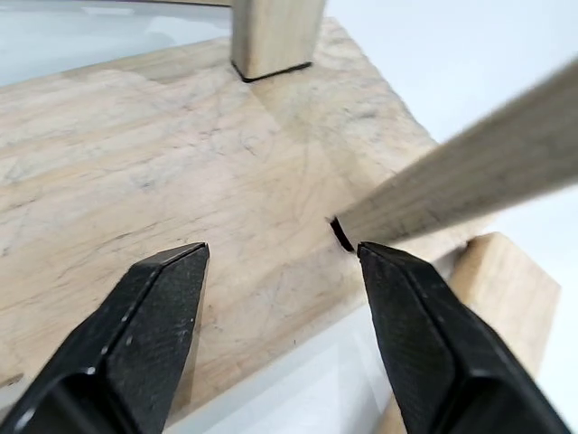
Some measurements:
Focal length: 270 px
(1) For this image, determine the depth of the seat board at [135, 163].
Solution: 4.4 inches
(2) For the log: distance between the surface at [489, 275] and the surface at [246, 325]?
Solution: 4.2 inches
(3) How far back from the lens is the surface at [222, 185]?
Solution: 4.5 inches
